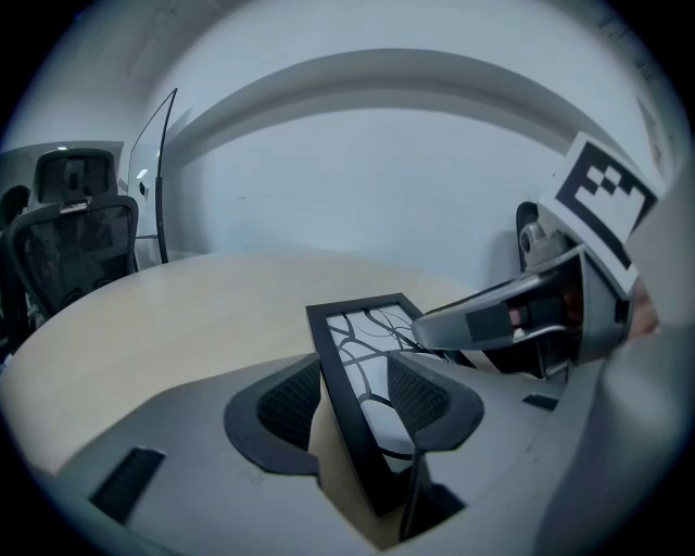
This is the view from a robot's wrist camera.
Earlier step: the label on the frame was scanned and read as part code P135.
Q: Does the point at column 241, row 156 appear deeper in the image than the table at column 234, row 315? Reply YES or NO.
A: YES.
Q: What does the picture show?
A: A wide-angle view of a gripper at a black-framed patterned panel on a pale table, with a second device on the right and office chairs on the left.
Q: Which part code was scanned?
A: Part code P135
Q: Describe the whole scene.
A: A gripper with dark, textured fingers is at a black-framed panel with a black and white pattern, lying on a pale table. Another gripper-like device with a black and white square marker reaches in from the right. Behind the table are a plain pale wall, dark mesh-backed chairs on the left and a thin upright board.
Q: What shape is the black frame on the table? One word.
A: Rectangular
